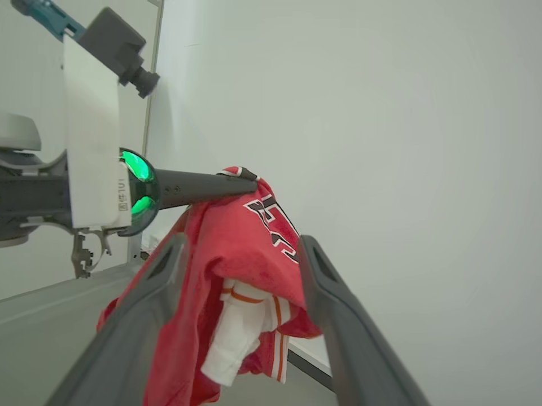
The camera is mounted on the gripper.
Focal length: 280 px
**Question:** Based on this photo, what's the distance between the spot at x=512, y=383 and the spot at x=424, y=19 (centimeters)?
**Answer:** The distance is about 73.3 centimetres.

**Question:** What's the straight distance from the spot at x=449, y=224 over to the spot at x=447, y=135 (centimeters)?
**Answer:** Roughly 17.5 centimetres in a straight line.

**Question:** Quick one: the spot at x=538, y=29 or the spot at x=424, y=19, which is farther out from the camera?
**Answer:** the spot at x=424, y=19

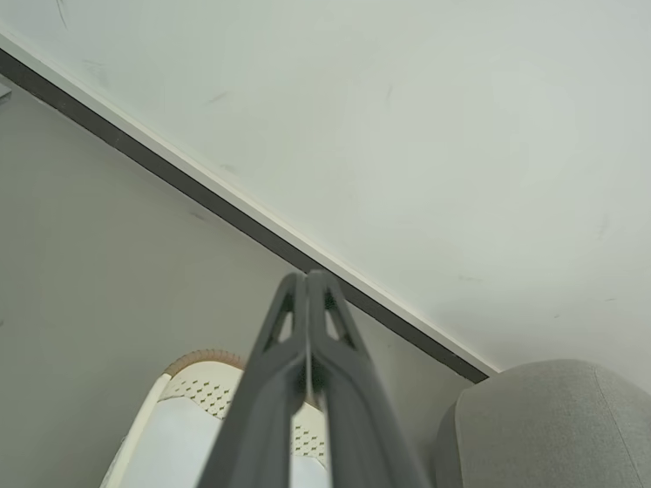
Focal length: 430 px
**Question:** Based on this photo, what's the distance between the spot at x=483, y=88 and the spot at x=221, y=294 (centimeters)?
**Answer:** The distance is about 50.8 centimetres.

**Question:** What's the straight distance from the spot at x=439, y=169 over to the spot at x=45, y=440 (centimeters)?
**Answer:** Roughly 64.9 centimetres in a straight line.

